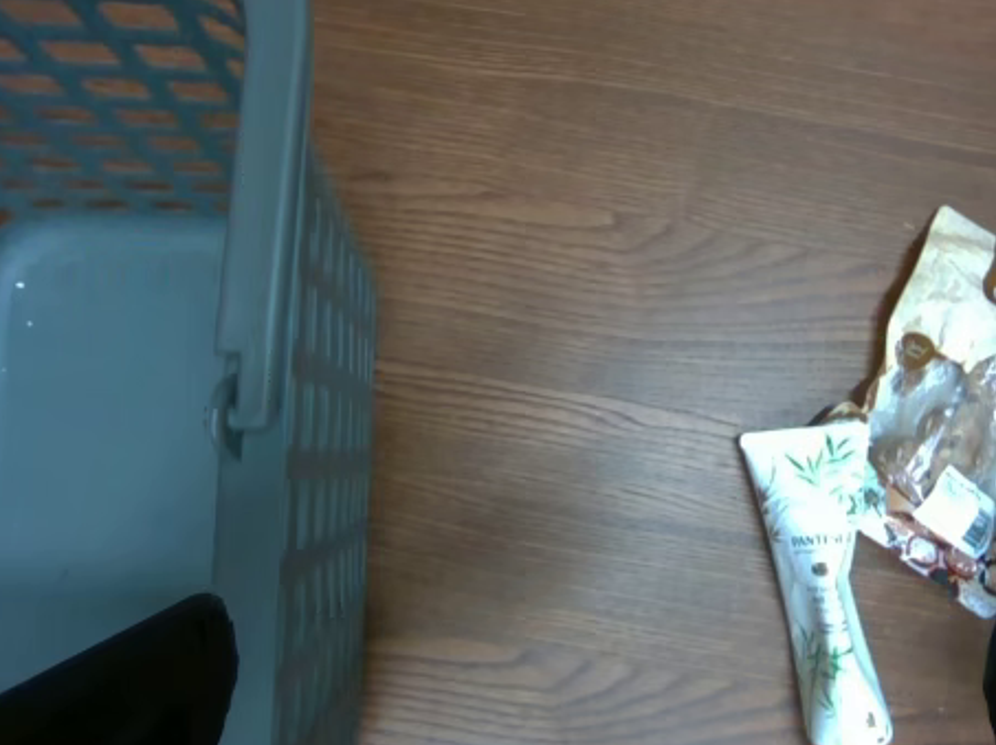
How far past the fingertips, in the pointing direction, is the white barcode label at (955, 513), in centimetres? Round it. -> Estimated 29 centimetres.
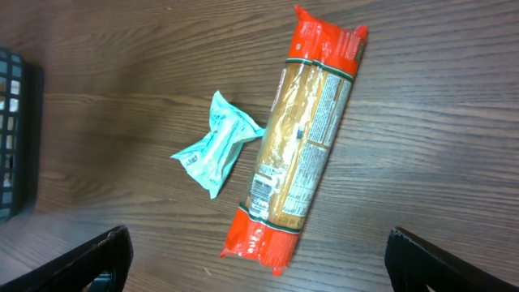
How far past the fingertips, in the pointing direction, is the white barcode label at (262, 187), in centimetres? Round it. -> Estimated 17 centimetres.
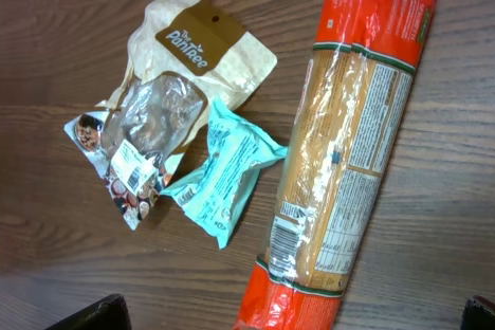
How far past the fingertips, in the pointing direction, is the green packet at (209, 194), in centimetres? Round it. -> Estimated 21 centimetres.
